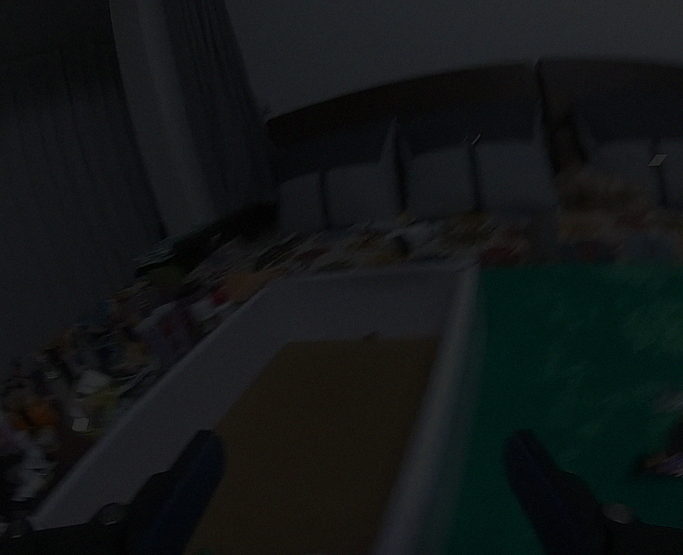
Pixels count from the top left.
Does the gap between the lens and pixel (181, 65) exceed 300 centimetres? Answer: Nope
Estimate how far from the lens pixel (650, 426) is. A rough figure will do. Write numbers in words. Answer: Twenty-four centimetres
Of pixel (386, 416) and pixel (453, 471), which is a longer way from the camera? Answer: Pixel (386, 416)
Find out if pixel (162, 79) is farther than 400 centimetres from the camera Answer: Nope
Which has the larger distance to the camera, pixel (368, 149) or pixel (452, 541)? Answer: Pixel (368, 149)
